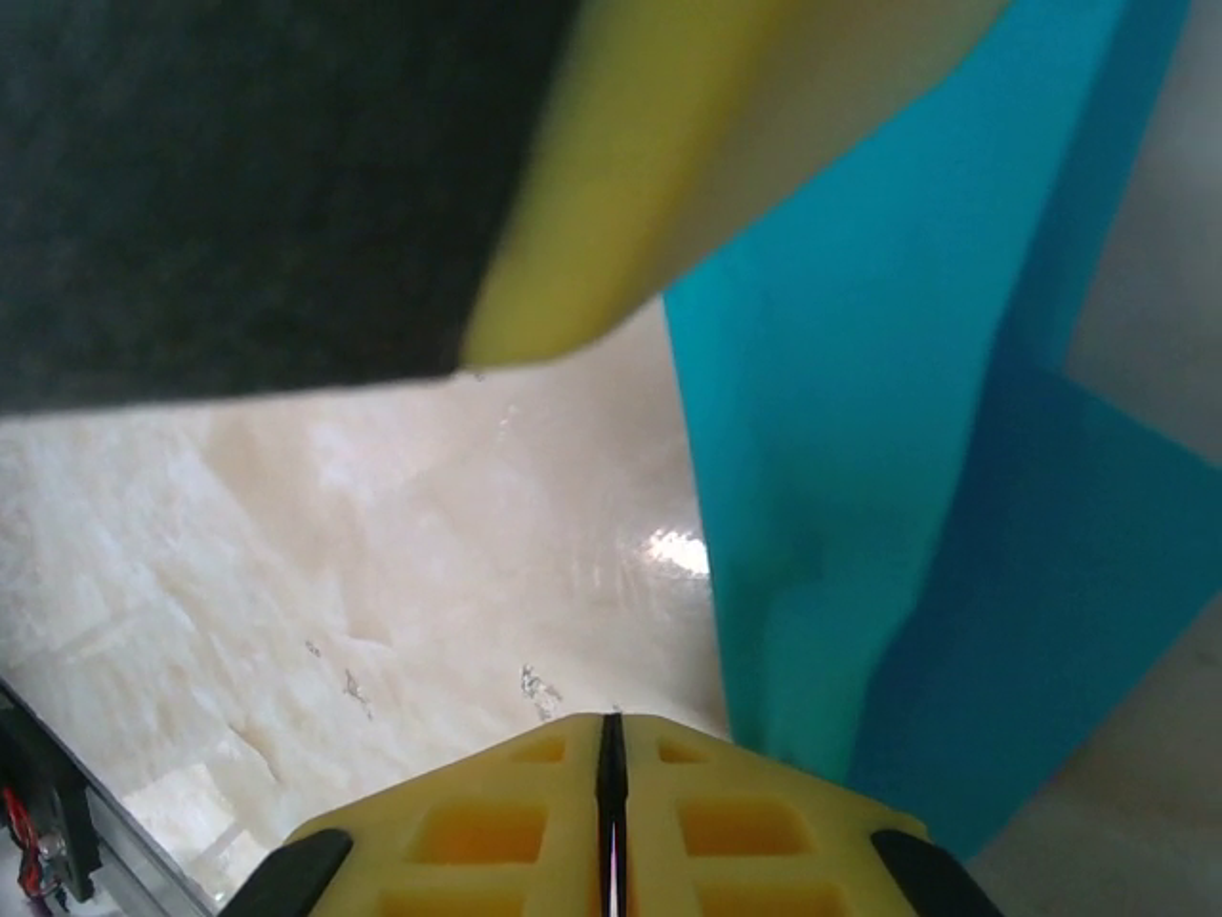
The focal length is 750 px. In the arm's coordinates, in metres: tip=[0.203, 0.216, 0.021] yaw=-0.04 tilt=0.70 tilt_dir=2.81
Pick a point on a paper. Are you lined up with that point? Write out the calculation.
Paper: pixel (860, 476)
Spot straight below the gripper: (673, 705)
Offset right in the picture ≈ 0.023 m
Offset up in the picture ≈ 0.037 m
Picture right, in the arm's axes = (cos(yaw), sin(yaw)) = (cos(-0.04), sin(-0.04)) = (0.999, -0.040)
Picture up, in the arm's axes = (-sin(yaw), cos(yaw)) = (0.040, 0.999)
Move = offset right · picture right + offset up · picture up = 0.023 · (0.999, -0.040) + 0.037 · (0.040, 0.999) = (0.024, 0.036) m
New position = tip + move = (0.203, 0.216) + (0.024, 0.036) = (0.227, 0.252) m
Distance to move = √(0.024² + 0.036²) = 0.043 m
Lined up (within 0.02 m)? 0.043 ≥ 0.02, so no
